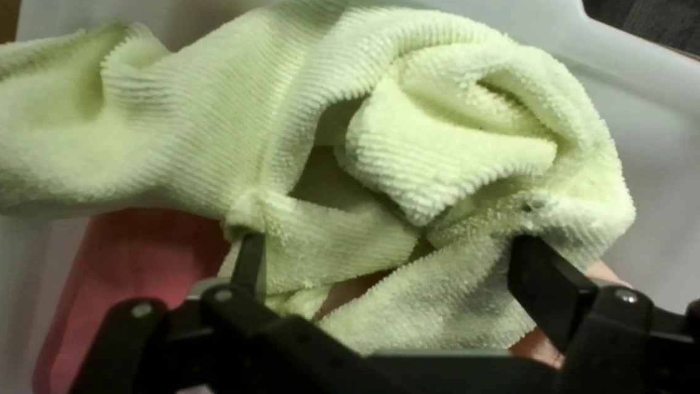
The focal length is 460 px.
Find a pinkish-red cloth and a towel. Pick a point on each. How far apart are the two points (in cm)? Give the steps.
Pinkish-red cloth: at (150, 251), depth: about 21.2 cm
Towel: at (150, 129), depth: about 14.5 cm
Gap across the image: about 5.3 cm
Depth gap = 21.2 - 14.5 = 6.7 cm
Distance = sqrt(gap across the image^2 + depth gap^2) = sqrt(5.3^2 + 6.7^2) = 8.5 cm
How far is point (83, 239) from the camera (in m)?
0.215
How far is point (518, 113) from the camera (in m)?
0.145
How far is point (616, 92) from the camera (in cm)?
16.9
